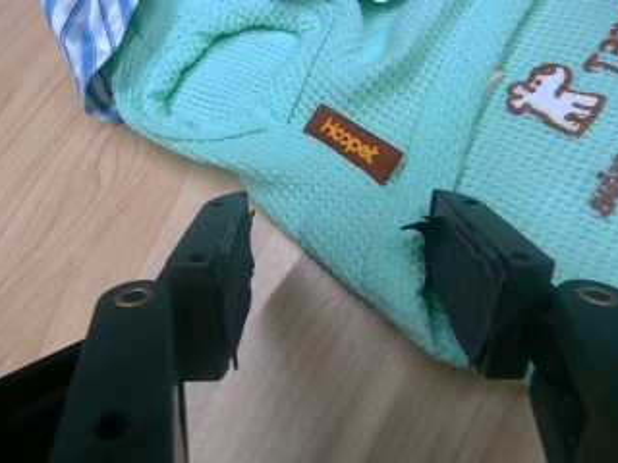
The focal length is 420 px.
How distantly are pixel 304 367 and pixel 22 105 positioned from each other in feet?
0.542

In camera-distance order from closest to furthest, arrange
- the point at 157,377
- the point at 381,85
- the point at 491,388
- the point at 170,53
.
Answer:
the point at 157,377 < the point at 491,388 < the point at 381,85 < the point at 170,53

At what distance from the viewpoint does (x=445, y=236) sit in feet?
0.289

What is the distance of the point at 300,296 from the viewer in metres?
0.114

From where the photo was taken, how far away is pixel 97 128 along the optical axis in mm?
159

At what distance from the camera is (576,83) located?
11.2 centimetres

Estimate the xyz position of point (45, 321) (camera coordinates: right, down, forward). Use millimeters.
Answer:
(-82, 28, 129)

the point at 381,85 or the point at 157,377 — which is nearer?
the point at 157,377

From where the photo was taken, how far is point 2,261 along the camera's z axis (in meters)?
0.143

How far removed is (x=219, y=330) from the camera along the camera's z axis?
2.91 inches

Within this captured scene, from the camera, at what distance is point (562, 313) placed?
60mm

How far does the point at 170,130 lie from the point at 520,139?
0.337 feet

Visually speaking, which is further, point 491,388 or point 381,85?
point 381,85

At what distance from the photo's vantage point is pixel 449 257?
8.6cm

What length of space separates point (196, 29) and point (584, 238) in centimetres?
13.9

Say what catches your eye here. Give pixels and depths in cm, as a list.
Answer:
- green garment (439, 107): 11.6 cm
- striped collar (87, 37): 13.6 cm

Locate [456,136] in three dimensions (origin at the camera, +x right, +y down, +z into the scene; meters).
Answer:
(0.040, -0.026, 0.112)

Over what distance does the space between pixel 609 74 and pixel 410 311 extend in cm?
8.5
